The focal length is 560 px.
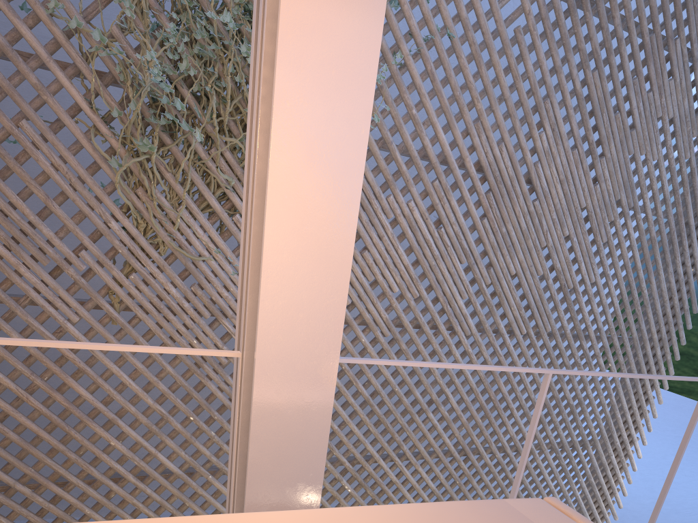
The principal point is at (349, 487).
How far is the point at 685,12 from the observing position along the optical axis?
4.04 m

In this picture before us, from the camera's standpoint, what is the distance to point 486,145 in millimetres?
2665

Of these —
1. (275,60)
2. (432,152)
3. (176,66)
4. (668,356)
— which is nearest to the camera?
(275,60)

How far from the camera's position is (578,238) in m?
3.19

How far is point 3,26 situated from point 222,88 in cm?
165

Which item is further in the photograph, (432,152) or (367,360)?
(432,152)

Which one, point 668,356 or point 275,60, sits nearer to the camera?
point 275,60

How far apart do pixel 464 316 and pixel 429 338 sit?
24 centimetres

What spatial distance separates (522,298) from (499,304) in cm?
17

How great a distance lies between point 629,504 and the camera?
5681mm

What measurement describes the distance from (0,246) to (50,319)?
157 centimetres

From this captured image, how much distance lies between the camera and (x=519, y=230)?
2959mm

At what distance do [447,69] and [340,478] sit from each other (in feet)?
6.38

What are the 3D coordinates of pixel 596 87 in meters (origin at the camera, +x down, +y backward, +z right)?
(-2.01, -2.82, 1.24)

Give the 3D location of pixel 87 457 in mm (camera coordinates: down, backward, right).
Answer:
(-202, -3840, -1790)

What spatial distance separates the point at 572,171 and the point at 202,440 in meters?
2.85

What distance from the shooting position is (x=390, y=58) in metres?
2.30

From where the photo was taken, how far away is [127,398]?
377 cm

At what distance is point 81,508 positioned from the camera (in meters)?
2.49

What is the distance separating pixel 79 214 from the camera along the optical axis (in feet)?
6.82

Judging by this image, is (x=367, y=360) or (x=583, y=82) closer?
(x=367, y=360)

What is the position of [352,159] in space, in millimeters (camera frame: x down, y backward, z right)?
(-496, -848, 5)

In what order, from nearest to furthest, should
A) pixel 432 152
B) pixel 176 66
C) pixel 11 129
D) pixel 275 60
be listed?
pixel 275 60, pixel 11 129, pixel 176 66, pixel 432 152
